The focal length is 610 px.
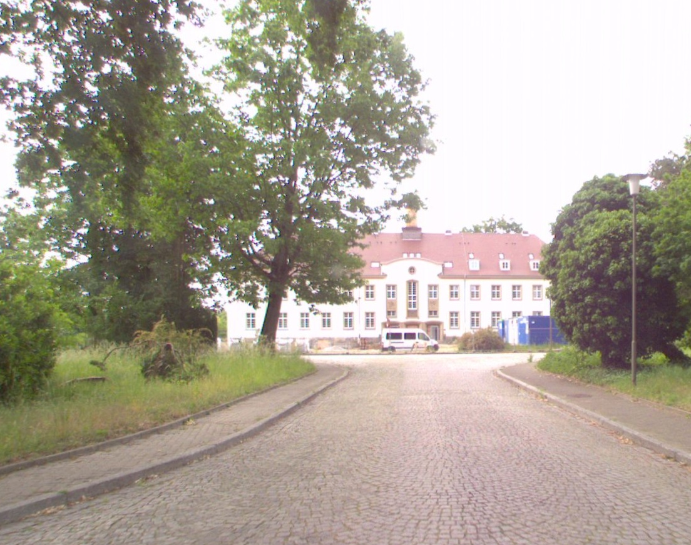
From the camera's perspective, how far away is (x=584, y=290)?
56.4 ft

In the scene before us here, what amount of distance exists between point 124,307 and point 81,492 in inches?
1138

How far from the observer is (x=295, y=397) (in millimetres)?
16017

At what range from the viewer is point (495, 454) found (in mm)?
7370

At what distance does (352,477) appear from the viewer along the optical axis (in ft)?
22.2

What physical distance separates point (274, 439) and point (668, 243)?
477 inches

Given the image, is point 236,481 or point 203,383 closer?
point 236,481

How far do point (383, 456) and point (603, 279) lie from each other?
12404 millimetres

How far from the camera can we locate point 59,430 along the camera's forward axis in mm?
9328

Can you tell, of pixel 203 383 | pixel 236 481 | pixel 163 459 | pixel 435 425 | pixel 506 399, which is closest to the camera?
pixel 236 481

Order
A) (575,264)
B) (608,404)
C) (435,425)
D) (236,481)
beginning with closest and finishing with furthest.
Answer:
(236,481)
(435,425)
(608,404)
(575,264)

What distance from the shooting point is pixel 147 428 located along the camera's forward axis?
1045 centimetres

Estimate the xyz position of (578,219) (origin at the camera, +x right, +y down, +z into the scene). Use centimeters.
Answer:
(780, -179, 1937)

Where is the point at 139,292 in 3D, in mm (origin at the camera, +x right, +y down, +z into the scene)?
(-10630, 1251, 36174)

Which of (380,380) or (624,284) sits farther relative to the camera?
(380,380)

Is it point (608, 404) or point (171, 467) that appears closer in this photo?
point (171, 467)

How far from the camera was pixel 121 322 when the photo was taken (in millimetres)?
36099

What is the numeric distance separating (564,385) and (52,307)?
13540mm

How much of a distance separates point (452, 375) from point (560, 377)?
4.89 metres

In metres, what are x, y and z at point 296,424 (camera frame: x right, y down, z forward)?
(-0.82, 2.83, 11.59)

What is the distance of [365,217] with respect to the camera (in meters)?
31.7

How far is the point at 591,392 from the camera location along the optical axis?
48.0 ft

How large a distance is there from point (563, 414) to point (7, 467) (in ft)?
30.2
